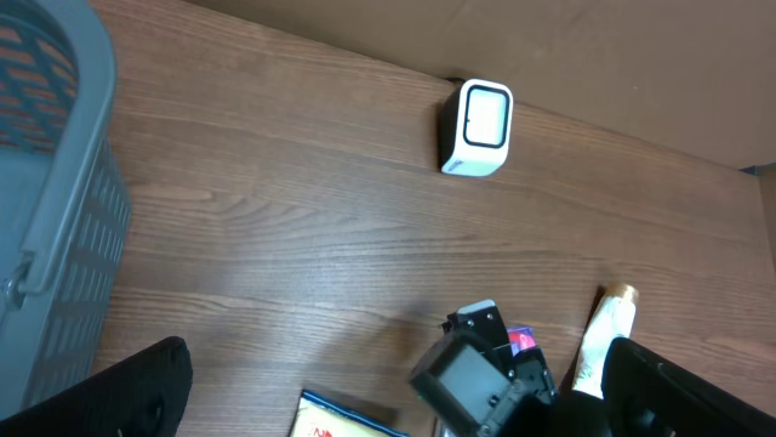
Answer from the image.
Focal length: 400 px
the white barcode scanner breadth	10 cm
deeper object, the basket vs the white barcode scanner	The white barcode scanner
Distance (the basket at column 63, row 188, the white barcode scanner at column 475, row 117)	47 cm
